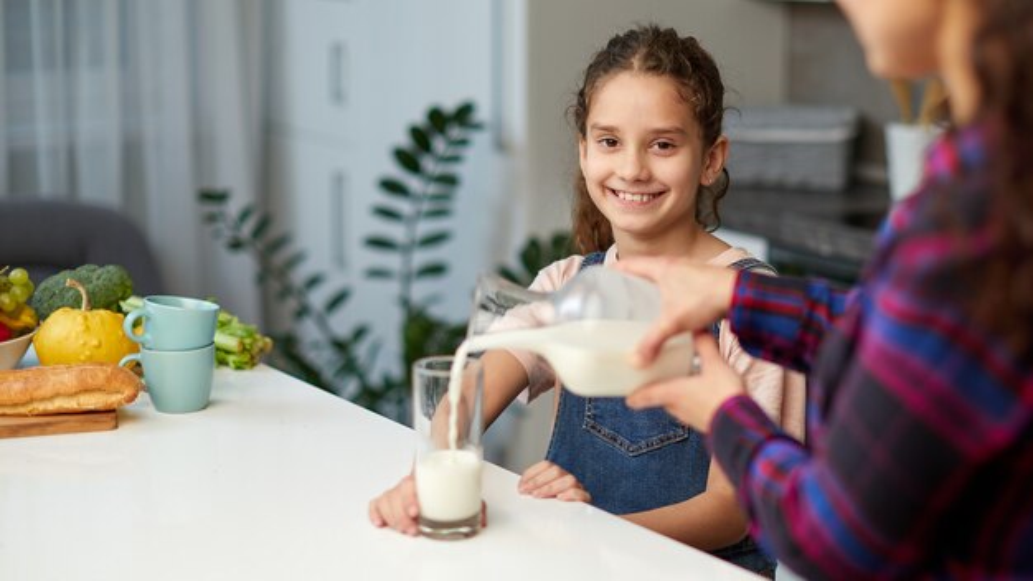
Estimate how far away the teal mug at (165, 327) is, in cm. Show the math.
Endpoints: (123, 321), (216, 326)
Physical span ≈ 11.9 cm
Span in pixels = √((216 - 123)² + (326 - 321)²) = 93 px
Focal length ≈ 1470 px
Depth = focal length × physical span / span in pixels = 1470 × 11.9 / 93 = 188.1 cm
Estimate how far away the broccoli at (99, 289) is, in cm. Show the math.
Endpoints: (30, 298), (133, 286)
Physical span ≈ 14.6 cm
Span in pixels = √((133 - 30)² + (298 - 286)²) = 104 px
Depth = focal length × physical span / span in pixels = 1470 × 14.6 / 104 = 206.4 cm
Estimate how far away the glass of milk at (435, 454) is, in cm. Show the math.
Endpoints: (447, 355), (447, 539)
Physical span ≈ 18.1 cm
Span in pixels = 539 - 355 = 184 px
Depth = focal length × physical span / span in pixels = 1470 × 18.1 / 184 = 144.6 cm
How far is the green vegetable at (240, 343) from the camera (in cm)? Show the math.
Endpoints: (231, 313), (232, 369)
Physical span ≈ 7.9 cm
Span in pixels = √((232 - 231)² + (369 - 313)²) = 56 px
Depth = focal length × physical span / span in pixels = 1470 × 7.9 / 56 = 207.4 cm
